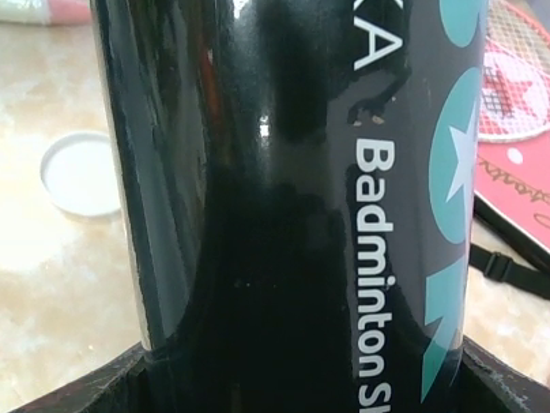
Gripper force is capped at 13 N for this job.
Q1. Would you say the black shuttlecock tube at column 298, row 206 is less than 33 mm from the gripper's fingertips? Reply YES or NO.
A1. NO

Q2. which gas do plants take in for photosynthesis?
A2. Carbon dioxide

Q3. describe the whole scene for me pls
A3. A glossy black tube with white lettering and teal star graphics fills the middle of the view, with dark gripper parts at the bottom corners. Behind it is a beige marbled surface with a round white lid on the left. On the right there's a racket with a red and white star pattern, something pinkish-red and a black strap with a buckle.

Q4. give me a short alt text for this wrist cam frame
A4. Close-up of a black badminton tube

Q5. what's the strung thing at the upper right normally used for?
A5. Hitting shuttlecocks

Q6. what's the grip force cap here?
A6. 13 N

